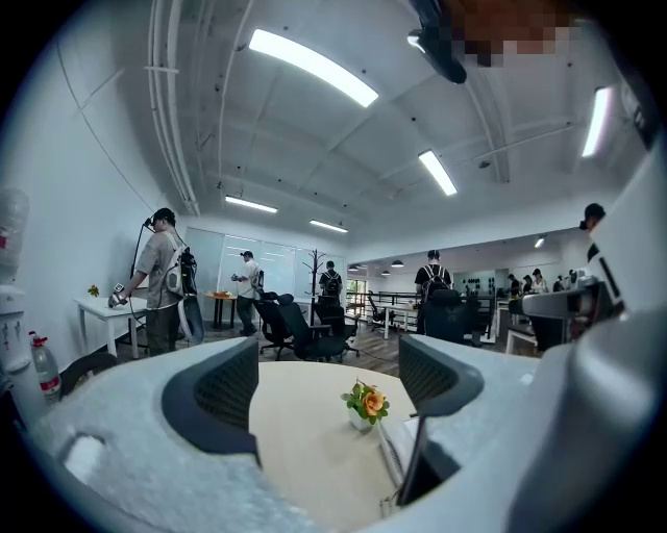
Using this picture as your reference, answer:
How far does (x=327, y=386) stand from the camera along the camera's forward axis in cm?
52.2

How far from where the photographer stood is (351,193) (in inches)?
160.79

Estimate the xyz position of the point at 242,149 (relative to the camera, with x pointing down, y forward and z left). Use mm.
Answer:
(-2317, 2509, 1850)

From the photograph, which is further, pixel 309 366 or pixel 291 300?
pixel 291 300

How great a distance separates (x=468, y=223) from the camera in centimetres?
290.3

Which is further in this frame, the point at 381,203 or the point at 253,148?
the point at 381,203

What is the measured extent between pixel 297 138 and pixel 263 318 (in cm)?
311.9

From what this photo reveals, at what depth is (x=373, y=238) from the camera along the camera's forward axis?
17.224 feet

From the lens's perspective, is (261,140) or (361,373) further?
(261,140)

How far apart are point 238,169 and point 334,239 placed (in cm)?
382.6

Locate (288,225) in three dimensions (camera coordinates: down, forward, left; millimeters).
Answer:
(-1224, 4851, 1458)

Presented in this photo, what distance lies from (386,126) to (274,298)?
10.369 ft

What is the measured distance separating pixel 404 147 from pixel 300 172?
228.9cm

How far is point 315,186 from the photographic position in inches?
153.01

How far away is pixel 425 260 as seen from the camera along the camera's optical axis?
478.0 centimetres

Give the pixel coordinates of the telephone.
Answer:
(394, 450)

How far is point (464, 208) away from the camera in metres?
2.982

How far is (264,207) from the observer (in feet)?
10.845
